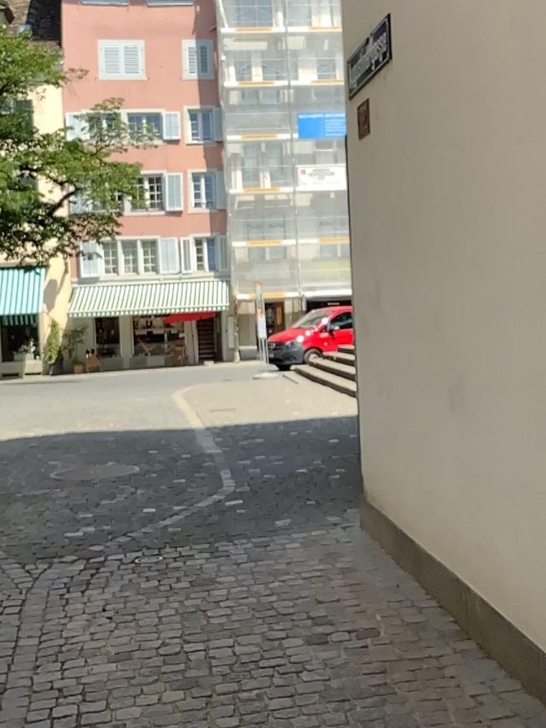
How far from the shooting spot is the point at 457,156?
410cm

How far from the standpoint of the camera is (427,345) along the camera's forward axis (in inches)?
185

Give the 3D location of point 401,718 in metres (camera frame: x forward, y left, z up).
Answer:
(3.47, -0.40, -1.11)

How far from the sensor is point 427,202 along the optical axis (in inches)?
180

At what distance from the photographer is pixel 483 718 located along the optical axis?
135 inches

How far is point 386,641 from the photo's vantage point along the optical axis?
4.18m

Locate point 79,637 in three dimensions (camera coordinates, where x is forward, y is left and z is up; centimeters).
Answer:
(449, 78, -110)

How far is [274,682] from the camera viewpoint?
3.85 m

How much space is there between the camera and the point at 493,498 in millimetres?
3941

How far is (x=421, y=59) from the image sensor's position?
14.8 ft

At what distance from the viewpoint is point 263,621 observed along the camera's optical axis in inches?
178
